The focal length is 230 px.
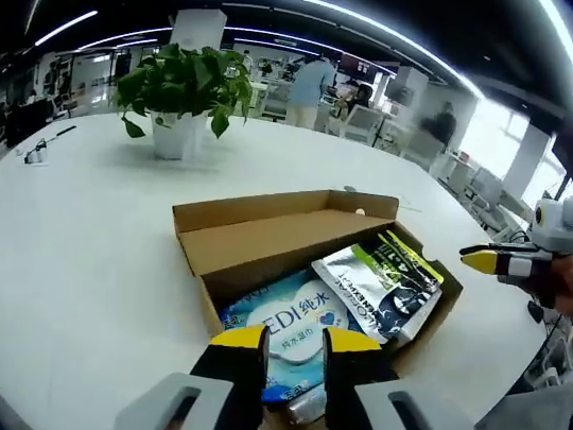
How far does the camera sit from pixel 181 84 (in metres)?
0.352

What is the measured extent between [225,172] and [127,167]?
0.252 m

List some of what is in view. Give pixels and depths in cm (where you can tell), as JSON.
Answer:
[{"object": "potted green plant", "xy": [175, 90], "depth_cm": 35.4}, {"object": "open cardboard shoe box", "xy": [265, 244], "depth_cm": 23.8}, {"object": "white table", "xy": [64, 265]}, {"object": "blue-and-white wipes pack", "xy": [287, 324], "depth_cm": 19.8}]

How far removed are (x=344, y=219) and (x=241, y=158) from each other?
1.160ft

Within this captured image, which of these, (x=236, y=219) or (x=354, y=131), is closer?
(x=236, y=219)

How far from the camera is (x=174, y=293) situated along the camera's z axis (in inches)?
9.31

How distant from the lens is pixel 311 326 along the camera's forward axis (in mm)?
197

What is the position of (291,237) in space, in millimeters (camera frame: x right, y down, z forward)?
(6, 26, 262)

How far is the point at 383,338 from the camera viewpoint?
0.178 metres

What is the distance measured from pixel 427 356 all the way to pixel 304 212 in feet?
1.054

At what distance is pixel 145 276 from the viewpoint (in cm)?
24.1

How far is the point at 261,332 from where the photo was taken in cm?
9.8

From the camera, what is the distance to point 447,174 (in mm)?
3538

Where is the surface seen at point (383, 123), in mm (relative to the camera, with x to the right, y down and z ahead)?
(1597, -1538, 3261)

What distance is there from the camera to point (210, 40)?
384.2 centimetres

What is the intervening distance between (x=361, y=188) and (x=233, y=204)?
40.2cm

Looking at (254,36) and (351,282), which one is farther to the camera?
(254,36)

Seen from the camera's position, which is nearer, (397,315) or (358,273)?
(397,315)
